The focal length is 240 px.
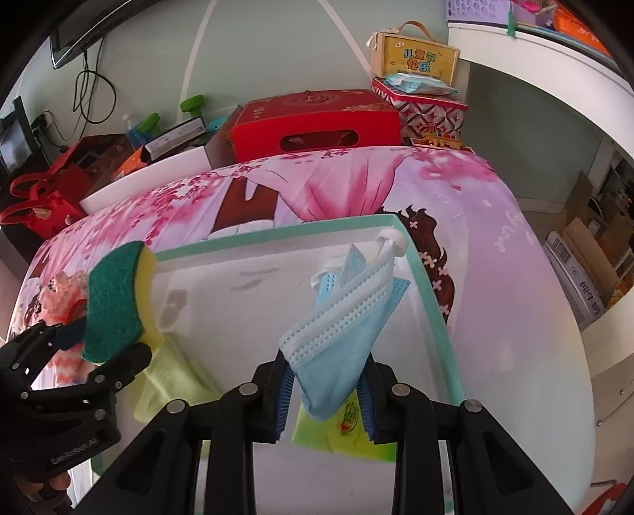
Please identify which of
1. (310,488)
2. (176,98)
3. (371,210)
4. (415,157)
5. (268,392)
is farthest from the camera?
(176,98)

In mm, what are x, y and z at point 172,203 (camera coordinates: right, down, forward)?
(-233, -120, 317)

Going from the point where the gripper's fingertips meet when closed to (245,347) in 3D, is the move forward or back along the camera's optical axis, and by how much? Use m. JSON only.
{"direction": "forward", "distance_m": 0.049}

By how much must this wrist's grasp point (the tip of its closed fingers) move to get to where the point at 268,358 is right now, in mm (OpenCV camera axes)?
(-40, 22, 43)

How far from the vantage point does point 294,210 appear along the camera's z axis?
0.267m

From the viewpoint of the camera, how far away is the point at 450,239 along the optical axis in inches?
8.65

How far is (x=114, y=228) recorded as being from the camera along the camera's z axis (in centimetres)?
30.7

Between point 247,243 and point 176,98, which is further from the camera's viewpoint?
point 176,98

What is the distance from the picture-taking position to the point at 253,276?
21.5cm

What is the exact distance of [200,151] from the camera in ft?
1.170

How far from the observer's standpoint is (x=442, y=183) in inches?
10.89

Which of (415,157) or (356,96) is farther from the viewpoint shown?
(356,96)

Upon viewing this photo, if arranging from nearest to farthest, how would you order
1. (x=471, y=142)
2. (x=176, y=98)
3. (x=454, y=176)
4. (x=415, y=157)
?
1. (x=454, y=176)
2. (x=415, y=157)
3. (x=176, y=98)
4. (x=471, y=142)

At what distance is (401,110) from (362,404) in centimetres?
55.9

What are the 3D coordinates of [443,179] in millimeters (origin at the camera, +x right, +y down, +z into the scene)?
(165, -135, 281)

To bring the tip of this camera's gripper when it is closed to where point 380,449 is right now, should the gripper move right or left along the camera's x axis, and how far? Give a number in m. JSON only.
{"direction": "right", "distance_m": 0.033}

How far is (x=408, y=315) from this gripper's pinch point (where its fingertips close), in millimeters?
84

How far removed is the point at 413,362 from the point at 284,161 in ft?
1.062

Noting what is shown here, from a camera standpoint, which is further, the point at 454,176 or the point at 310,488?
the point at 454,176

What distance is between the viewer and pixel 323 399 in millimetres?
95

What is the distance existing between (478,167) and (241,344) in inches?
15.85

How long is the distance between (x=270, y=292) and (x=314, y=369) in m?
0.122

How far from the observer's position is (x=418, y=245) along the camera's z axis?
8.62 inches

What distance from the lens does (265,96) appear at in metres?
0.527

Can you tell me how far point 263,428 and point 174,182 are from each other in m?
0.454

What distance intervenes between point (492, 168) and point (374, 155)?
0.208 m

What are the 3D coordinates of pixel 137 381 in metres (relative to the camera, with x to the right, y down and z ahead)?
(-0.168, 0.093, 0.161)
